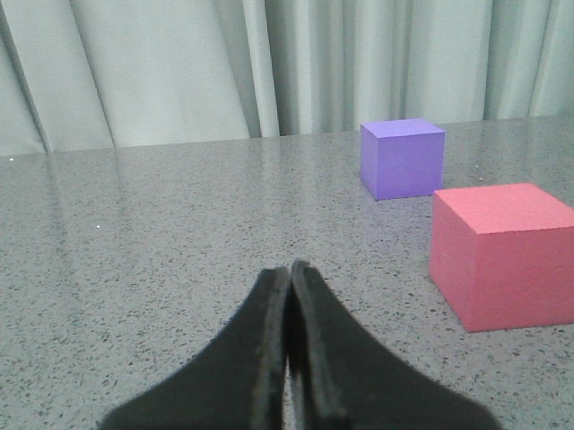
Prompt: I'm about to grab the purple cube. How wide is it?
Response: 7.8 centimetres

